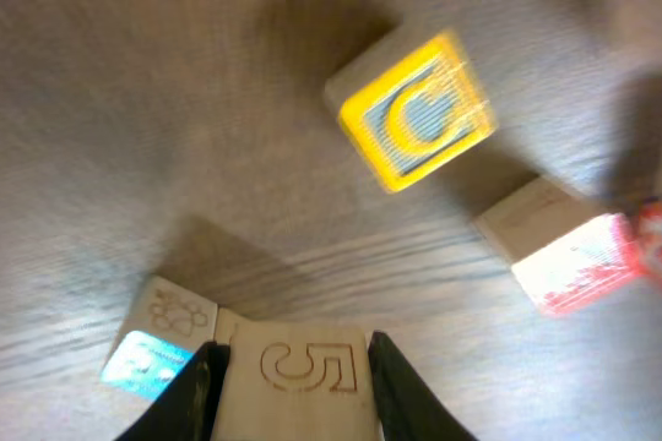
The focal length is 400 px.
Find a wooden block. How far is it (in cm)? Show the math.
Pixel: (298, 386)
Edge pixels: (224, 381), (370, 381)
Span in the image = 370 − 224 = 146 px
True span ≈ 2.7 cm
Depth = focal length × true span ÷ span in the image = 400 × 2.7 ÷ 146 = 7.4 cm
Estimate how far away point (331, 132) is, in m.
0.13
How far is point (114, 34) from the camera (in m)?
0.12
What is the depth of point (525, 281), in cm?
12.3
